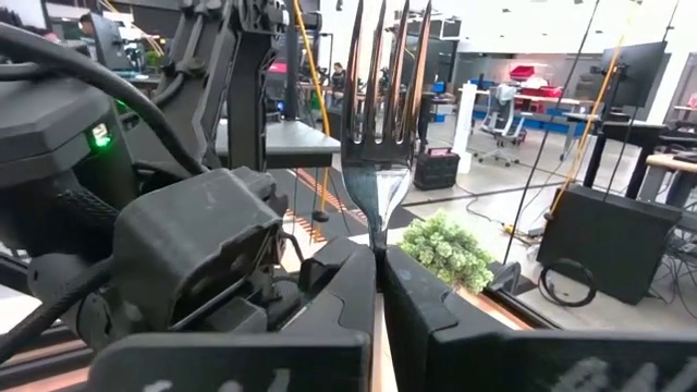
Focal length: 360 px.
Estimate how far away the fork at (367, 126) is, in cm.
11.2
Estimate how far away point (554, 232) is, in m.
2.312
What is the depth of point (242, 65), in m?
0.379
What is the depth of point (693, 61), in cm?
327.7
